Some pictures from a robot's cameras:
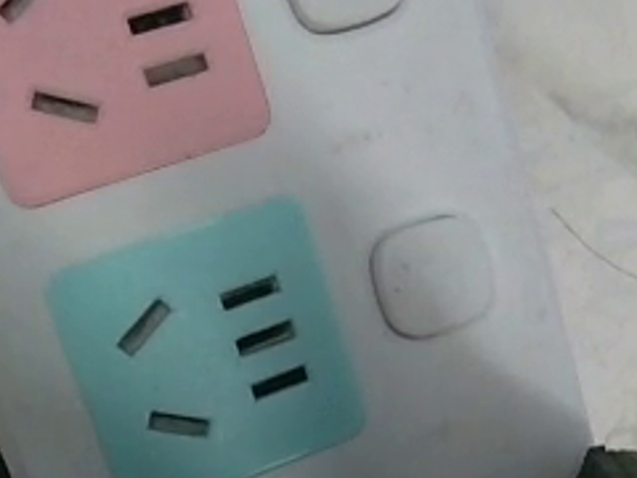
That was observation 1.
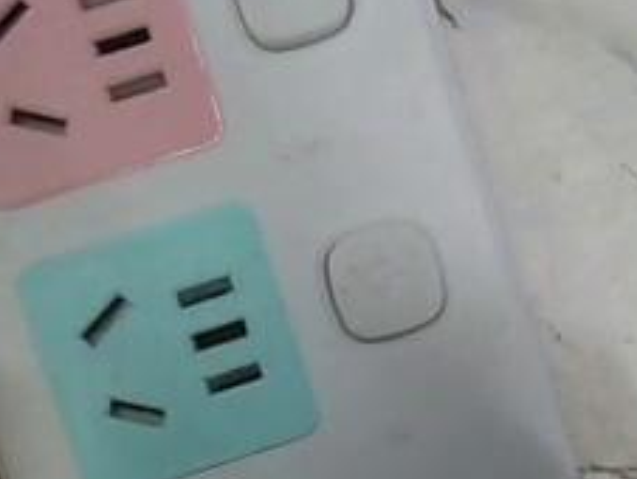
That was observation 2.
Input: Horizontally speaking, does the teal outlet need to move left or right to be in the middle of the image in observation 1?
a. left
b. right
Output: b
